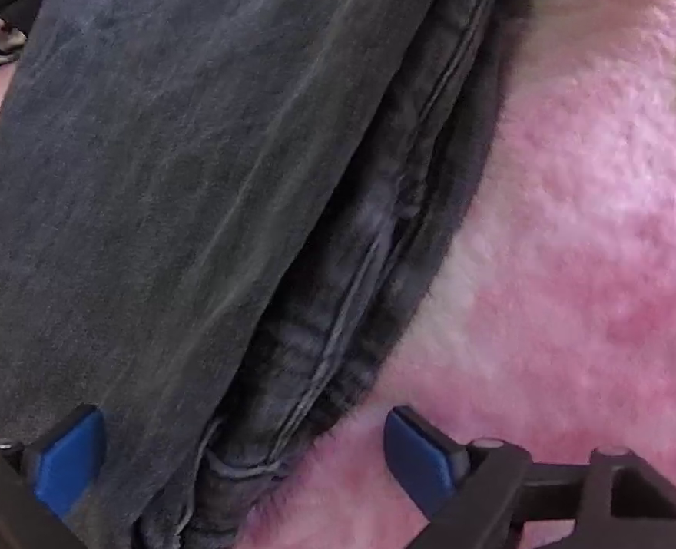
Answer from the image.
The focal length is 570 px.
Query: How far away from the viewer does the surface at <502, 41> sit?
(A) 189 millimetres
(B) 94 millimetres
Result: (A) 189 millimetres
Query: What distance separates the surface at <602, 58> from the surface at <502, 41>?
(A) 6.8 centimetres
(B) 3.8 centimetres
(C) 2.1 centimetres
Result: (B) 3.8 centimetres
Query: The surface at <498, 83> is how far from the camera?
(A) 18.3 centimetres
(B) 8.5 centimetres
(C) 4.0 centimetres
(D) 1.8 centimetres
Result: (A) 18.3 centimetres
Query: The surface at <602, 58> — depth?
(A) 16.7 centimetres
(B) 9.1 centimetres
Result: (A) 16.7 centimetres
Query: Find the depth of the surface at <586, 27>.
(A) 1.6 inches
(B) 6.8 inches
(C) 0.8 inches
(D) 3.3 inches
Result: (B) 6.8 inches
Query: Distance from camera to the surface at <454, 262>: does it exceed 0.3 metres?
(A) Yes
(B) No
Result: (B) No
